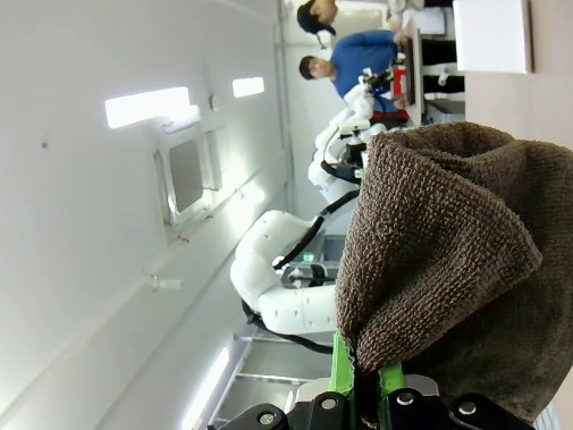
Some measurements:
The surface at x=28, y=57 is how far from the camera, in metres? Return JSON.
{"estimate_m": 1.62}
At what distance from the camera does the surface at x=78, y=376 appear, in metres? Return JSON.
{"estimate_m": 1.88}
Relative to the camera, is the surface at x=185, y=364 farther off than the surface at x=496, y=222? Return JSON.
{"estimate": true}
